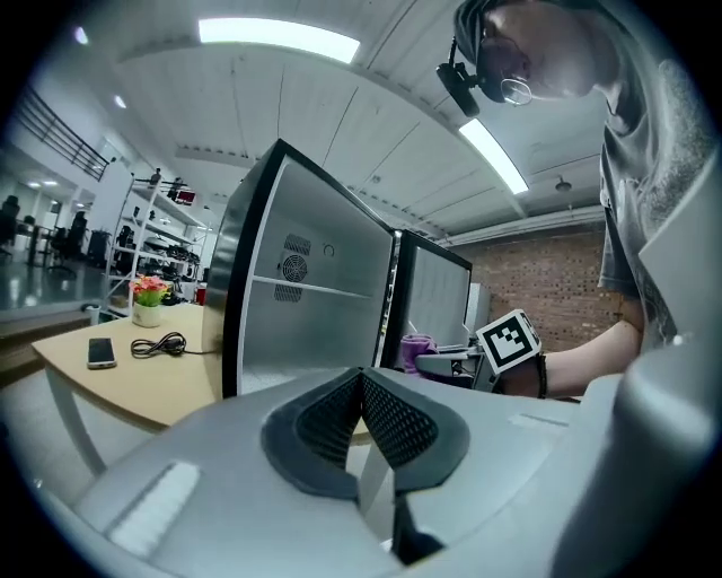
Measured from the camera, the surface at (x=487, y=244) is 2.86 meters away.
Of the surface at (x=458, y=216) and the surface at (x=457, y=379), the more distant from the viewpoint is the surface at (x=458, y=216).
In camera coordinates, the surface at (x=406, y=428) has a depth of 0.06 meters.
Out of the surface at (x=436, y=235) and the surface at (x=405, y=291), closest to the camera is the surface at (x=405, y=291).
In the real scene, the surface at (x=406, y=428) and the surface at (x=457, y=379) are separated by 0.21 meters, point to point.
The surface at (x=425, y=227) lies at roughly 3.54 meters from the camera.
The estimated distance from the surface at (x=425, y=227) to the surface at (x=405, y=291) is 3.59 meters.
